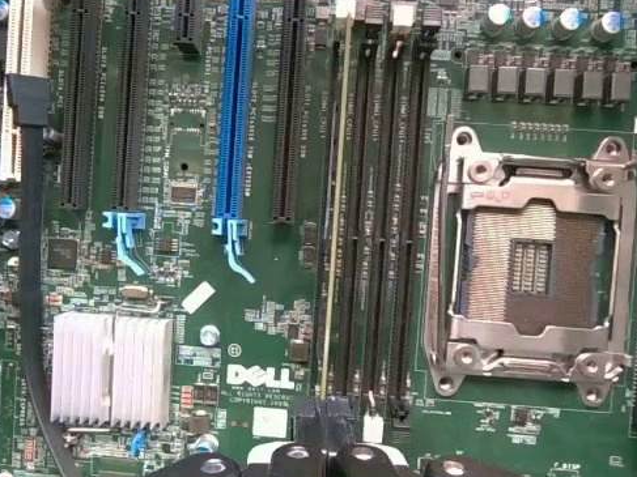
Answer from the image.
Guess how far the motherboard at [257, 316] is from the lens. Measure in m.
0.202 metres

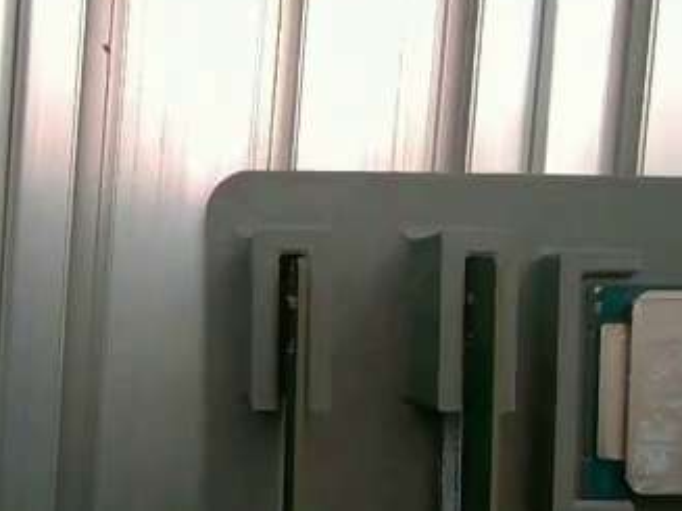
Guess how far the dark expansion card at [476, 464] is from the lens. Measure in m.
0.162 metres

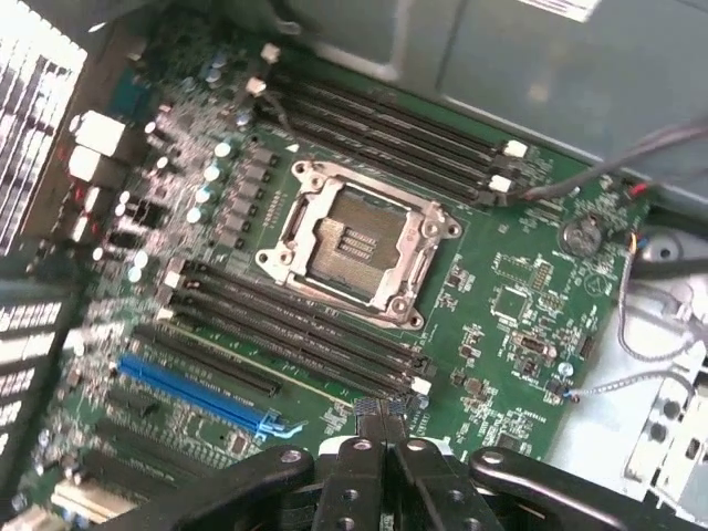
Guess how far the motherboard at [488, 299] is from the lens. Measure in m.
0.247 metres

